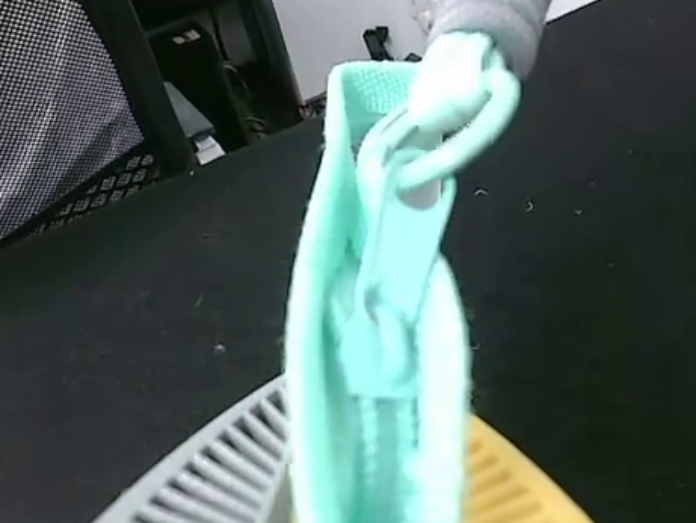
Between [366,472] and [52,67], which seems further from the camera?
[52,67]

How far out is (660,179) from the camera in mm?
410

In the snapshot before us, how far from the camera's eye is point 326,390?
0.098 metres

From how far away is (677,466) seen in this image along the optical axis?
28.3cm

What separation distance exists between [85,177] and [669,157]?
0.550 metres

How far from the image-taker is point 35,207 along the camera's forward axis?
694 mm

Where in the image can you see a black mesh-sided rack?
[17, 105]

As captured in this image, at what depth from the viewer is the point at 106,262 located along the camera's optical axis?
46.9 cm

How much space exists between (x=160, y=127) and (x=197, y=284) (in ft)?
1.115

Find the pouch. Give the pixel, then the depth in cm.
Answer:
(372,407), 9.9 cm

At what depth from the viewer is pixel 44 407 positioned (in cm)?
38.4

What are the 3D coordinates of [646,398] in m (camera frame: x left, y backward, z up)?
(-0.135, -0.307, -0.062)

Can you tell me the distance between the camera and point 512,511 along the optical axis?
0.090 metres

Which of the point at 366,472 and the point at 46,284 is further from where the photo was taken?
the point at 46,284

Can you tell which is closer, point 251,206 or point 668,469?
point 668,469

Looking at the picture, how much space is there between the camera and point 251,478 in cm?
9.7

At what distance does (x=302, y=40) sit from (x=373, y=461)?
1706 millimetres

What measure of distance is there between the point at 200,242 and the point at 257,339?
0.107m

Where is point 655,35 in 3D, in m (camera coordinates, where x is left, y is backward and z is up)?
(-0.242, -0.533, 0.178)
